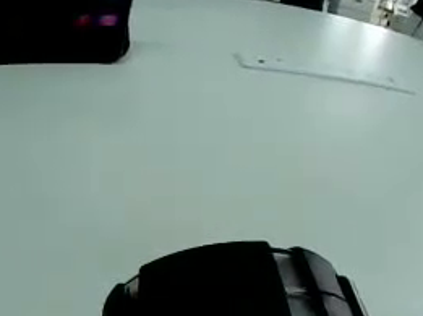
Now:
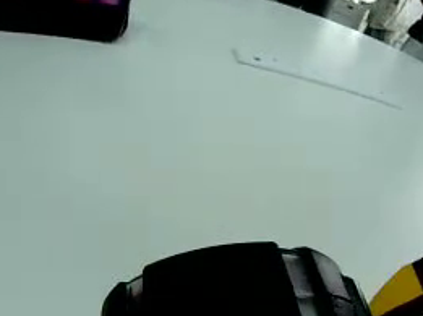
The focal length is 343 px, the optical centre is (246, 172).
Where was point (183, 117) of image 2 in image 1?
[190, 127]
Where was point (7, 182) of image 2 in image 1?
[17, 208]
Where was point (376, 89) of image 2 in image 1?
[389, 78]
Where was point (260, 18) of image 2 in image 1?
[263, 21]
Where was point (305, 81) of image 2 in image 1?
[314, 78]
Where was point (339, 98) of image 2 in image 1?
[351, 91]
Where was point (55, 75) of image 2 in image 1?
[61, 100]
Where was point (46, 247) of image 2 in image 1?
[55, 267]
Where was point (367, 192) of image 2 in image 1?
[384, 183]
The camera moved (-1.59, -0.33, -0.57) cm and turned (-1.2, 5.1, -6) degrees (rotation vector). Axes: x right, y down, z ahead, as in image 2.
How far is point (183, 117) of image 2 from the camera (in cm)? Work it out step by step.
In image 1: (190, 127)
Lens distortion: small
Corrected for the turn = (190, 127) rotated by (1.2, -5.1, 6) degrees = (163, 111)
Disparity in x = 163 − 183 = -20 px
Pixels from centre = 163 − 246 = -83 px
Depth = (focal length × move right − pixels from centre × move ahead) ÷ disparity = (343 × (-1.59) − (-83) × (-0.57)) ÷ (-20) = (-545.37 − 47.31) ÷ (-20) = -592.68 ÷ (-20) = 29.6 cm
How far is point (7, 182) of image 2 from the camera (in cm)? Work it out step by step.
In image 1: (17, 208)
Lens distortion: too large to triangulate
Estimated depth ≈ 18.2 cm
